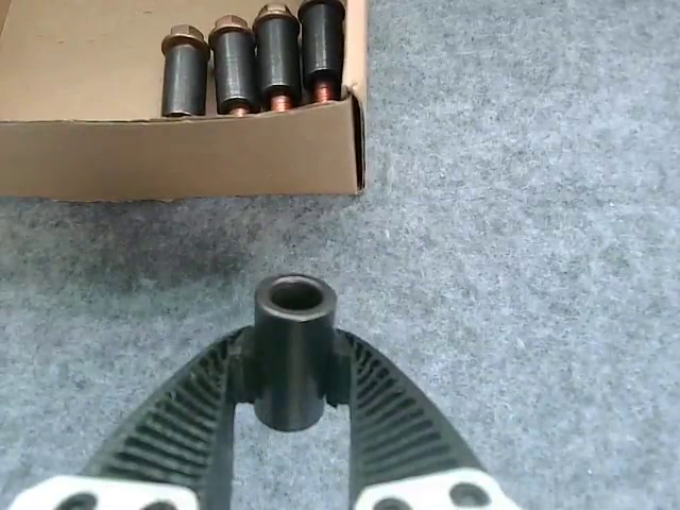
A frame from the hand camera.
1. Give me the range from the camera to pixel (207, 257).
Approximately 20.4 cm.
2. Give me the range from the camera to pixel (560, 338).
Approximately 18.1 cm.
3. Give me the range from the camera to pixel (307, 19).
Approximately 20.6 cm.
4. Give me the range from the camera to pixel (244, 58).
Approximately 21.1 cm.
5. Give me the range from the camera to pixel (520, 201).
Approximately 20.2 cm.
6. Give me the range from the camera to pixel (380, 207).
Approximately 20.6 cm.
